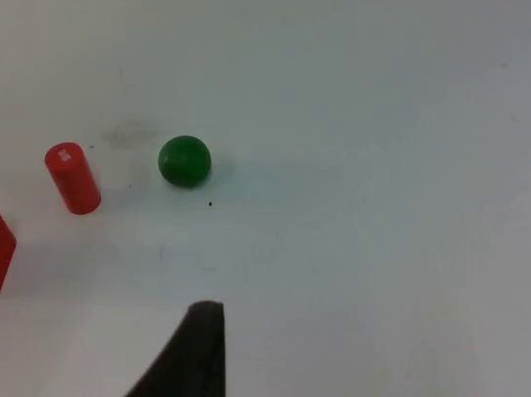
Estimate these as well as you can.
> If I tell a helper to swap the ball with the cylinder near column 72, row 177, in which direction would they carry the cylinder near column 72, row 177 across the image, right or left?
right
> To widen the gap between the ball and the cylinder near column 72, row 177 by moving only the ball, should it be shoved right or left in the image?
right
